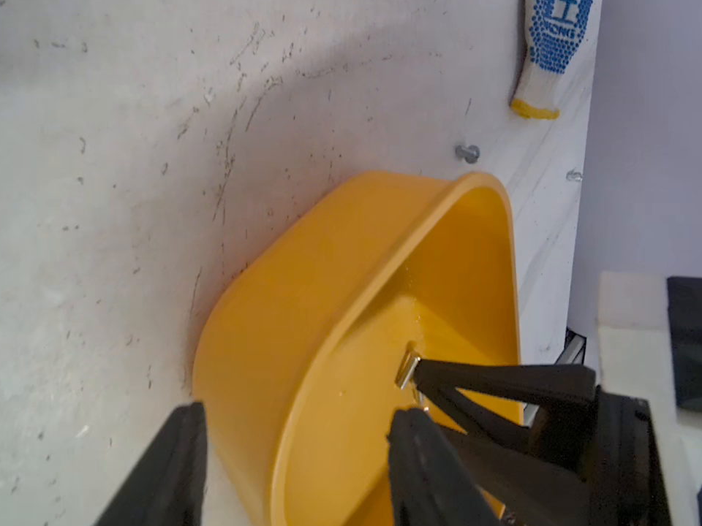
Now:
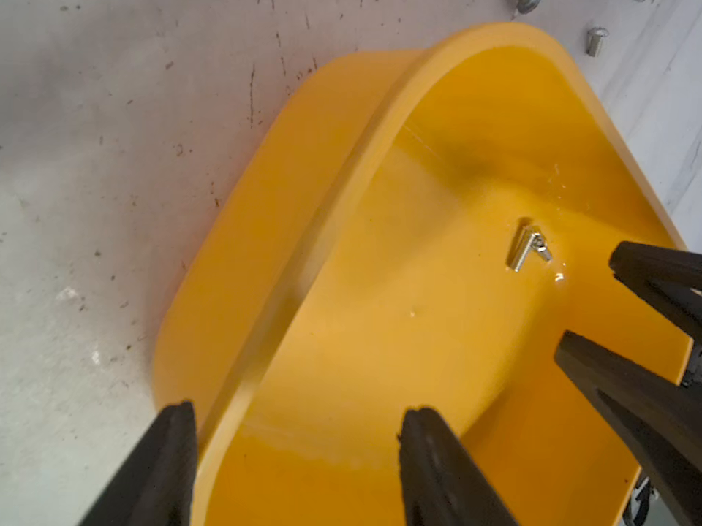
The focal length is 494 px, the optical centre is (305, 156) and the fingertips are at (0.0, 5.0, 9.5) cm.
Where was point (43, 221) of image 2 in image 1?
[1, 409]
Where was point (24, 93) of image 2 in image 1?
[15, 298]
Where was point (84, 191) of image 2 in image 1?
[43, 380]
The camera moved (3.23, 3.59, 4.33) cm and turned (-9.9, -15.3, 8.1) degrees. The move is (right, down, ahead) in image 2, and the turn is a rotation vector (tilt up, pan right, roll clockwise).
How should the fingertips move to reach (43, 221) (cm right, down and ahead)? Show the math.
Match in image 1: (1, 409)
Lens distortion: small
Corrected for the turn = (1, 409) rotated by (9.9, 15.3, -8.1) degrees = (199, 314)
Disparity in x = 199 - 43 = 156 px
Pixels from centre = 199 - 305 = -106 px
Depth = (focal length × move right - pixels from centre × move ahead) / disparity = (494 × 3.23 - (-106) × 4.33) / 156 = (1595.62 - (-458.98)) / 156 = 2054.6 / 156 = 13.2 cm
Right of the camera = (x - centre x) × depth / focal length = (43 - 305) × 13.2 / 494 = -7.0 cm
Down from the camera = (y - centre y) × depth / focal length = (221 - 156) × 13.2 / 494 = 1.7 cm
Offset = (right, down, depth) - fingertips = (-7.0, 1.7, 13.2) - (0.0, 5.0, 9.5) = (-7.0, -3.3, 3.7) cm
Would closing now pinch that exact spot? no
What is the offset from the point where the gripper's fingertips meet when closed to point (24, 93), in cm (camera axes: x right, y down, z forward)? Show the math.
Match in image 1: (15, 298)
Lens distortion: small
Corrected for the turn = (15, 298) rotated by (9.9, 15.3, -8.1) degrees = (192, 225)
Disparity in x = 192 - 24 = 168 px
Pixels from centre = 192 - 305 = -113 px
Depth = (focal length × move right - pixels from centre × move ahead) / disparity = (494 × 3.23 - (-113) × 4.33) / 168 = (1595.62 - (-489.29)) / 168 = 2084.91 / 168 = 12.4 cm
Right of the camera = (x - centre x) × depth / focal length = (24 - 305) × 12.4 / 494 = -7.1 cm
Down from the camera = (y - centre y) × depth / focal length = (93 - 156) × 12.4 / 494 = -1.6 cm
Offset = (right, down, depth) - fingertips = (-7.1, -1.6, 12.4) - (0.0, 5.0, 9.5) = (-7.1, -6.6, 2.9) cm
Would closing now pinch that exact spot? no
